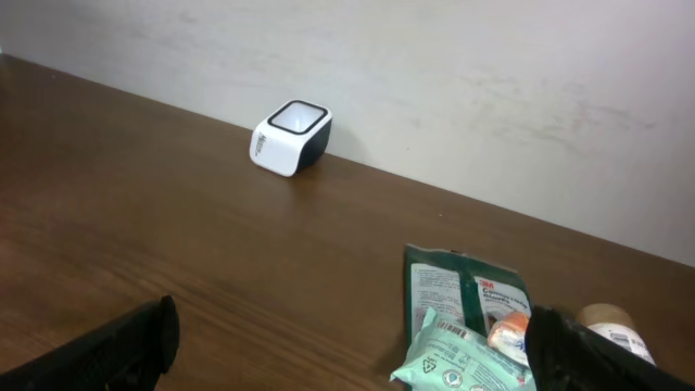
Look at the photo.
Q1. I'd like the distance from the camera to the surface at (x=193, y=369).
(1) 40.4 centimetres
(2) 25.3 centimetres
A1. 2

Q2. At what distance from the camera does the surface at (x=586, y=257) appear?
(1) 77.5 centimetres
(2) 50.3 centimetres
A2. 2

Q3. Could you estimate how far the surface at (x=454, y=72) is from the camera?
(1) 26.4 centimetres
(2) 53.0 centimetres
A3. 2

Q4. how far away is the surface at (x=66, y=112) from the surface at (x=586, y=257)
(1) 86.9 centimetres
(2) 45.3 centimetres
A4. 1

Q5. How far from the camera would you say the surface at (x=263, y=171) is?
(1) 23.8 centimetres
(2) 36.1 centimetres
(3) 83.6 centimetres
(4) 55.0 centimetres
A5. 4

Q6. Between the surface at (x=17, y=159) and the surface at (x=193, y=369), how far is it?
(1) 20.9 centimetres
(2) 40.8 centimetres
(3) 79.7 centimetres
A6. 2

